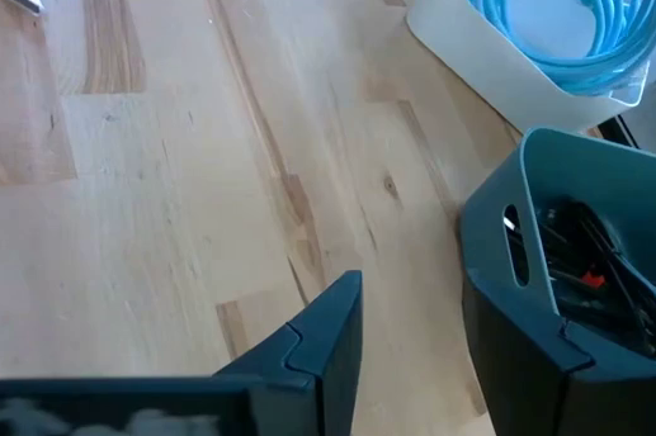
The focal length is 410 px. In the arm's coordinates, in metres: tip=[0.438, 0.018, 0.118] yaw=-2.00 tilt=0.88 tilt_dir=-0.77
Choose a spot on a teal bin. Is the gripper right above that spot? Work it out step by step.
Teal bin: at (651, 197)
Where the gripper would land: (309, 357)
Gap right in the picture ≈ 0.261 m
Gap up in the picture ≈ 0.135 m
Picture right, in the arm's axes = (cos(yaw), sin(yaw)) = (cos(-2.00), sin(-2.00)) = (-0.416, -0.909)
Picture up, in the arm's axes = (-sin(yaw), cos(yaw)) = (0.909, -0.416)
Move = gap right × picture right + gap up × picture up = 0.261 × (-0.416, -0.909) + 0.135 × (0.909, -0.416) = (0.014, -0.293) m
New position = tip + move = (0.438, 0.018) + (0.014, -0.293) = (0.452, -0.275) m
Length of the move = √(0.014² + (-0.293)²) = 0.293 m
Lined up (within 0.02 m)? 0.293 ≥ 0.02, so no
